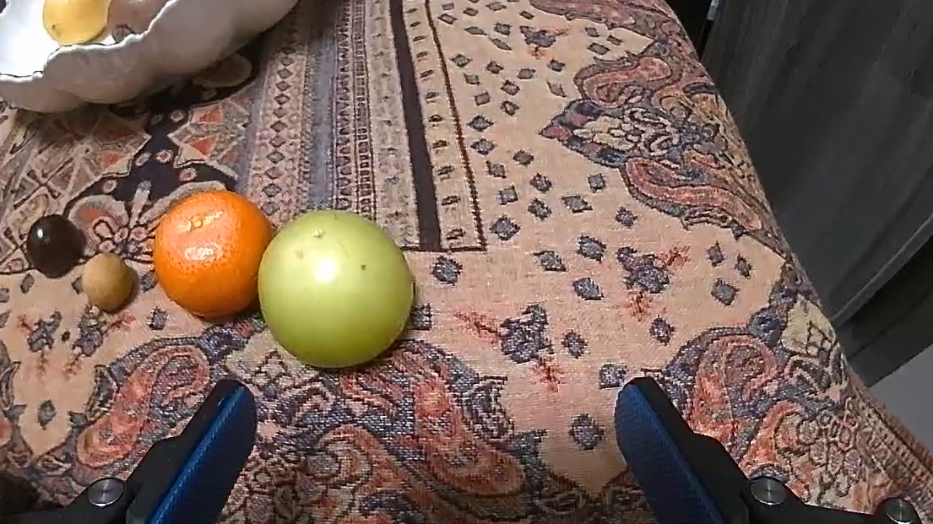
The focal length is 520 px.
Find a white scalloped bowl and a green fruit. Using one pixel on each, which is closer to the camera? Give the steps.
White scalloped bowl: at (199, 26), depth ≈ 21.2 cm
Green fruit: at (335, 285), depth ≈ 14.3 cm
Compare the depths: 14.3 < 21.2
Closer to the camera: green fruit
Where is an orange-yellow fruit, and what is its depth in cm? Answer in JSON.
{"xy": [214, 240], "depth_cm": 16.2}
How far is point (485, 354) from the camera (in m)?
0.167
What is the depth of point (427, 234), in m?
0.197
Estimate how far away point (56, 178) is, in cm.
23.2
